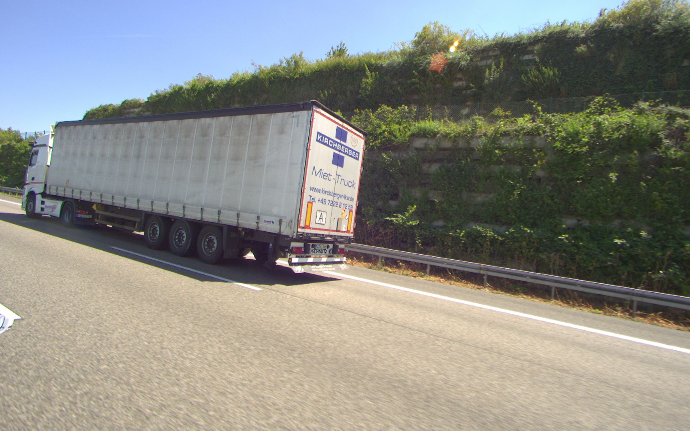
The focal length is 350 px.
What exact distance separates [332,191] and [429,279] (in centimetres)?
621

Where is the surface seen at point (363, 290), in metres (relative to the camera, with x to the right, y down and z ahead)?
(0.43, 1.56, 8.79)

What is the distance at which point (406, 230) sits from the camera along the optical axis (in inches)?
625

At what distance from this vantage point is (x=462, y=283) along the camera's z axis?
13.3m

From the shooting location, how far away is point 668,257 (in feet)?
36.8

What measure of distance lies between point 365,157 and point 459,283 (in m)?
7.17

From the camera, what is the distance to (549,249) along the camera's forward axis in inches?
512

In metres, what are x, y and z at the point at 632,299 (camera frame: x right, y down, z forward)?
(7.83, 1.94, 9.71)

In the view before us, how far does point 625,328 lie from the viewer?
8.18 metres

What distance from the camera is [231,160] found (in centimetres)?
913

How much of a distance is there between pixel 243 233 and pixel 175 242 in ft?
8.82

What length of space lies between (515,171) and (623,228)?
14.0ft

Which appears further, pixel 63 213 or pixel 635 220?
pixel 63 213

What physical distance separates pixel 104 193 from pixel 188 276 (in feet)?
23.7

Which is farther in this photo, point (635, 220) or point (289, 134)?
point (635, 220)

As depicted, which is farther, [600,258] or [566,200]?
[566,200]

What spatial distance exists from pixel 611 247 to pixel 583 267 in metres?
1.15

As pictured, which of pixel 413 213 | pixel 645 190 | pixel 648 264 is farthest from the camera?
pixel 413 213

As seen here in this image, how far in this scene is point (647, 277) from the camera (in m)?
11.3

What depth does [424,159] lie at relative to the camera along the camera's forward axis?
1696 centimetres

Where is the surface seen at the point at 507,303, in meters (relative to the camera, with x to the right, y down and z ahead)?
(4.32, 2.02, 9.50)

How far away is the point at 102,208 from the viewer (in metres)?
13.3

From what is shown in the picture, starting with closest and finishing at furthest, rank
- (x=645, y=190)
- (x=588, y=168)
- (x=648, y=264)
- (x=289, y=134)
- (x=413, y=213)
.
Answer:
(x=289, y=134), (x=648, y=264), (x=645, y=190), (x=588, y=168), (x=413, y=213)
